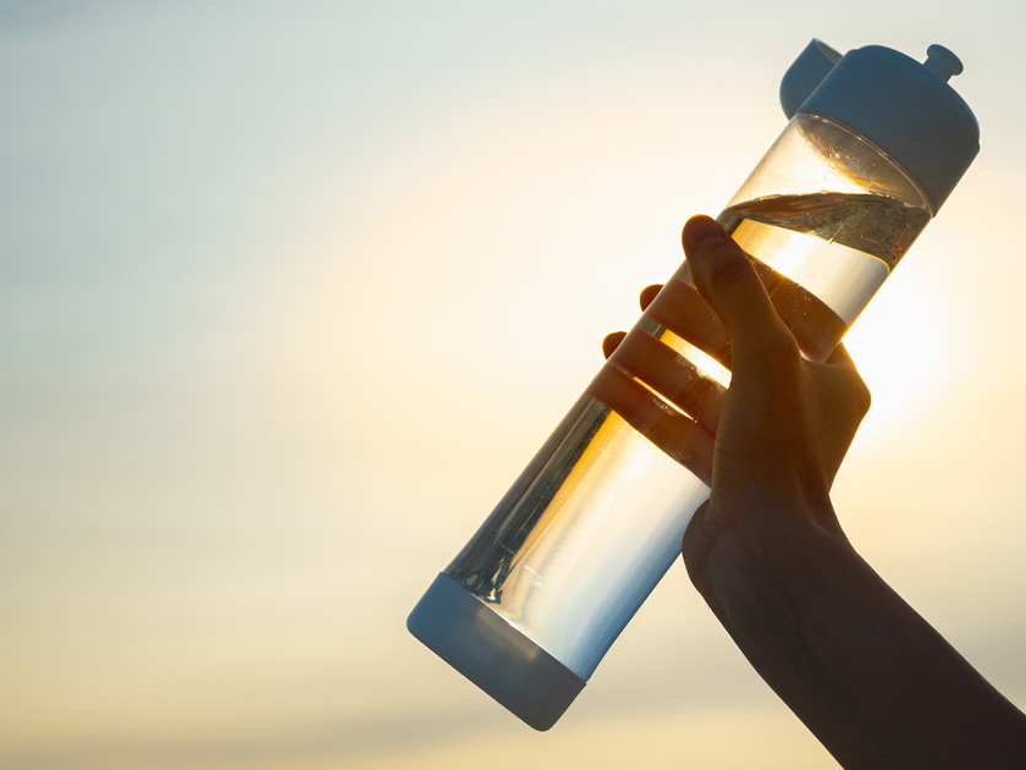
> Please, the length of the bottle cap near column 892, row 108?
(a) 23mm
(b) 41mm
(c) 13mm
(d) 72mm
d
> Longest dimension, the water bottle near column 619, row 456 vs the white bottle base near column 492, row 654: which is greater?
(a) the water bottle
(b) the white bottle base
a
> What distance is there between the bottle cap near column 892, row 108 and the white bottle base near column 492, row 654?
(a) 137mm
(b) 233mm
b
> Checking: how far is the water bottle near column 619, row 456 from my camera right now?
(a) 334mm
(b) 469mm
b
